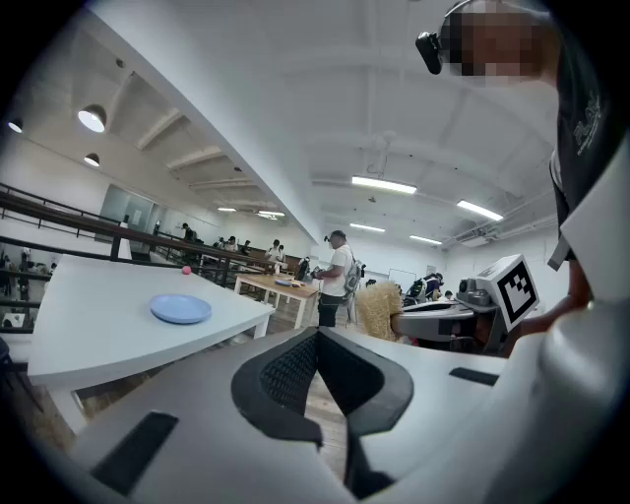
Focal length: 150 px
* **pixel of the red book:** no red book in this image
* **straight-line distance the point at column 327, row 294 to the plate near column 180, row 308:** 1.62 metres
